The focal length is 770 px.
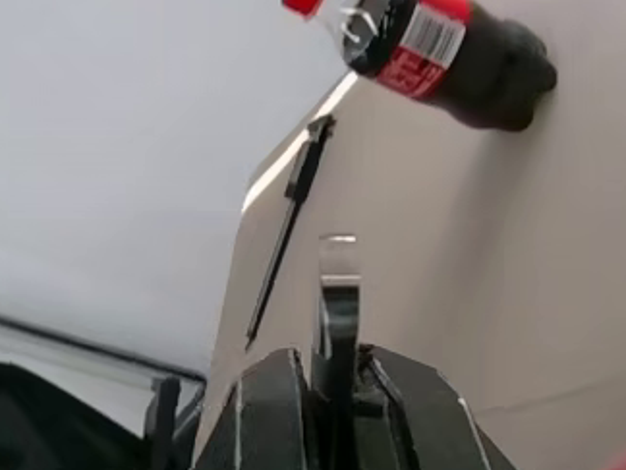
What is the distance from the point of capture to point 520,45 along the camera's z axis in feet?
1.451

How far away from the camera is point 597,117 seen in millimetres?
408

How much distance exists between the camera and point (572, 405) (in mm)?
342

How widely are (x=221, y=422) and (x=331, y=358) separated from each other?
0.042 feet

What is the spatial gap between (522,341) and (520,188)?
9.5 centimetres

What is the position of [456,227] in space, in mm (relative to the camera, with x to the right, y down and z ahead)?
(89, -4, 485)

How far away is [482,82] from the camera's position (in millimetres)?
435

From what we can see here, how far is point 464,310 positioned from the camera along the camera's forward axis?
0.446 m

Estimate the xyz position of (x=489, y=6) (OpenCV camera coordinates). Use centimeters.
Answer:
(12.2, -15.8, 56.0)

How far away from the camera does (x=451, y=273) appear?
0.473 m

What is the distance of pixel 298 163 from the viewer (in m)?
0.799

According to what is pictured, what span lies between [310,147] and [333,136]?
27 mm

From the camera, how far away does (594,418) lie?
12.85 inches

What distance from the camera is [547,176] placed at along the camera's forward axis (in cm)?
42.6

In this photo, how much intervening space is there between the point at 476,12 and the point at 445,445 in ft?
1.305

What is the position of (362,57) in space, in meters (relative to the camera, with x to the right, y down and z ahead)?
(0.026, -0.095, 0.428)
